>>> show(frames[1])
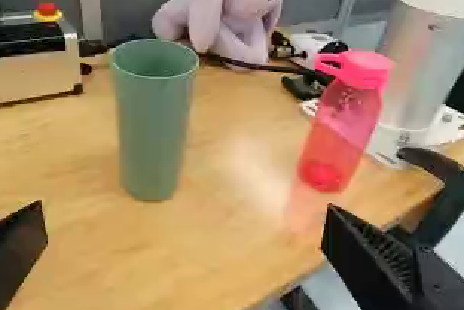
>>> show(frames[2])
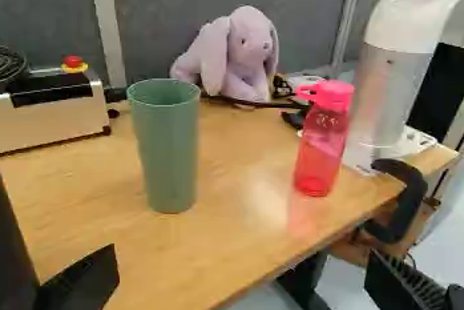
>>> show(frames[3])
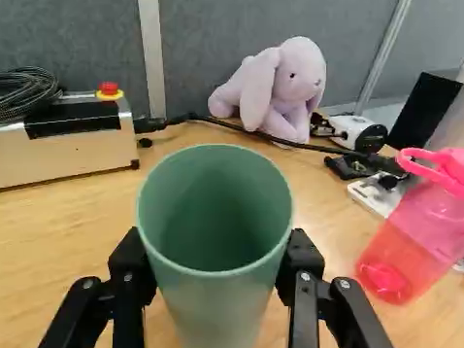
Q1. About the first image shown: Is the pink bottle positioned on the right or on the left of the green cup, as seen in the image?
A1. Right

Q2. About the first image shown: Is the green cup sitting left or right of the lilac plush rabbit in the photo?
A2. Left

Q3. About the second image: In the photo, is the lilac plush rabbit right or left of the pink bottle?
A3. Left

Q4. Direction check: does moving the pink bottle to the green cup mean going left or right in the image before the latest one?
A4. Left

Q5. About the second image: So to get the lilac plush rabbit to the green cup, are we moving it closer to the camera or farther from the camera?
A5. Closer

